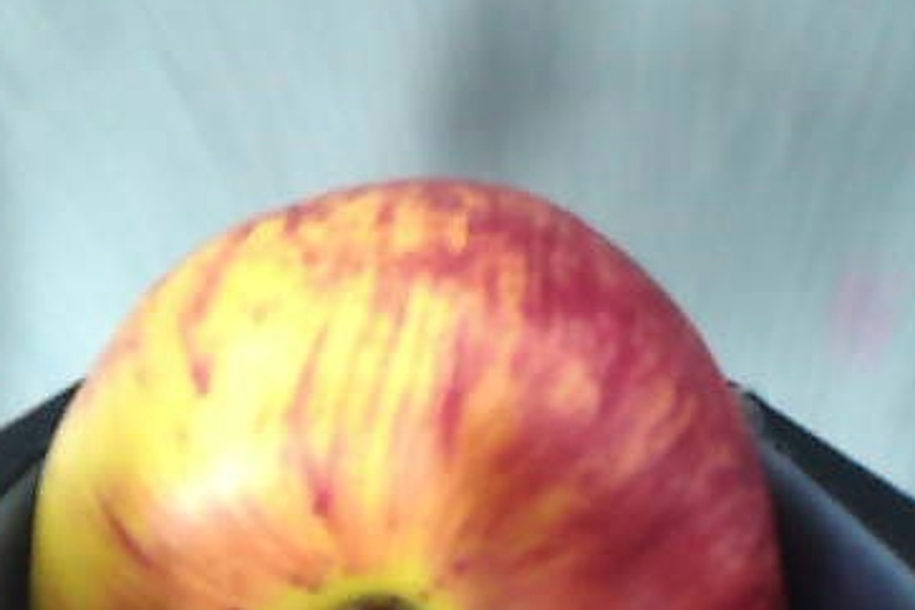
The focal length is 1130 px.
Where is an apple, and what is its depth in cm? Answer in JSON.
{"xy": [404, 449], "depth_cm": 8.4}
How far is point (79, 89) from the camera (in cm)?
21.7
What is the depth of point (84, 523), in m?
0.091
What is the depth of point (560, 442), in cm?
8.6
